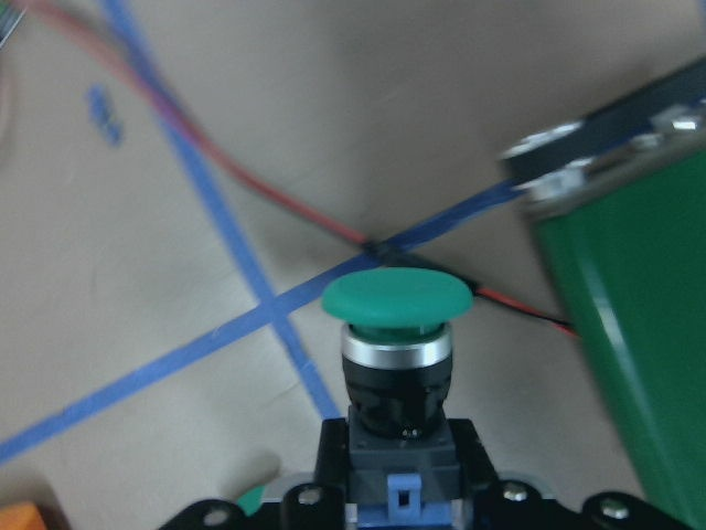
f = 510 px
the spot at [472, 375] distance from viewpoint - 0.256 m.
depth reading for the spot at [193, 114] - 0.233 m.
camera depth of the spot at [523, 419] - 0.260 m.
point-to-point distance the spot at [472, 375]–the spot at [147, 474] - 0.174 m.
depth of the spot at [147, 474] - 0.262 m.
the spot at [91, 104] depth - 0.232 m.
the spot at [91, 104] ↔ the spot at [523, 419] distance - 0.256 m.
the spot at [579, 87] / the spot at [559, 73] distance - 0.011 m.
